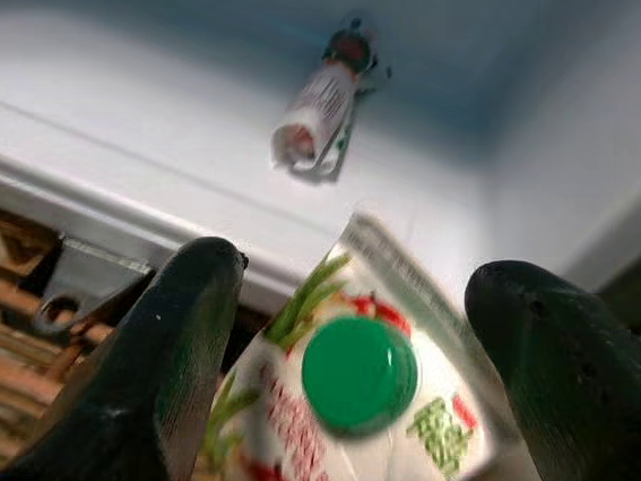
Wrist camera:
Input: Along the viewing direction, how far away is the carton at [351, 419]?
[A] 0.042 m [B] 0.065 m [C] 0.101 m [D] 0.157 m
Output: C
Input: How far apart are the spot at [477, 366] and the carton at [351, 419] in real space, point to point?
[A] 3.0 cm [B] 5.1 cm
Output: A
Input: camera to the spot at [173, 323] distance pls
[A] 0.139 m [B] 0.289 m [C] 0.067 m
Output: C
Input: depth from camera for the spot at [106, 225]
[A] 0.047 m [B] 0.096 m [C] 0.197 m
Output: C
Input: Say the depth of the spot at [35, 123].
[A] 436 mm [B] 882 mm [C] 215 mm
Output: C
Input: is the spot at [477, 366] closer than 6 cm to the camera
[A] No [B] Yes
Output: A
